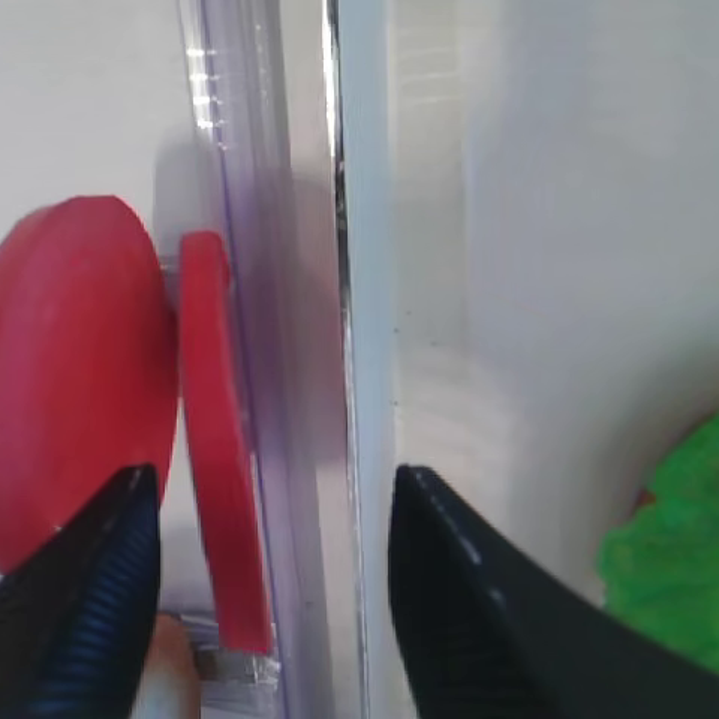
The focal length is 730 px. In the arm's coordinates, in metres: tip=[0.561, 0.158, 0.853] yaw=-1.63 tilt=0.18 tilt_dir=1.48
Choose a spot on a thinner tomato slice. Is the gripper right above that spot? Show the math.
Thinner tomato slice: pixel (222, 493)
Where the gripper would land: (274, 495)
Offset right in the picture ~ -0.008 m
Offset up in the picture ~ 0.002 m
Picture right, in the arm's axes = (cos(yaw), sin(yaw)) = (cos(-1.63), sin(-1.63)) = (-0.059, -0.998)
Picture up, in the arm's axes = (-sin(yaw), cos(yaw)) = (0.998, -0.059)
Move = offset right * picture right + offset up * picture up = -0.008 * (-0.059, -0.998) + 0.002 * (0.998, -0.059) = (0.002, 0.008) m
Goal = tip + move = (0.561, 0.158) + (0.002, 0.008) = (0.563, 0.166) m
Length of the move = sqrt(0.002**2 + 0.008**2) = 0.008 m
Lined up (within 0.02 m)? 0.008 < 0.02, so yes
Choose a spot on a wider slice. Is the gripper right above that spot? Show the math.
Wider slice: pixel (66, 405)
Where the gripper would land: (274, 495)
Offset right in the picture ~ -0.038 m
Offset up in the picture ~ 0.010 m
Picture right, in the arm's axes = (cos(yaw), sin(yaw)) = (cos(-1.63), sin(-1.63)) = (-0.059, -0.998)
Picture up, in the arm's axes = (-sin(yaw), cos(yaw)) = (0.998, -0.059)
Move = offset right * picture right + offset up * picture up = -0.038 * (-0.059, -0.998) + 0.010 * (0.998, -0.059) = (0.012, 0.037) m
Goal = tip + move = (0.561, 0.158) + (0.012, 0.037) = (0.573, 0.195) m
Length of the move = sqrt(0.012**2 + 0.037**2) = 0.039 m
Lined up (within 0.02 m)? 0.039 >= 0.02, so no
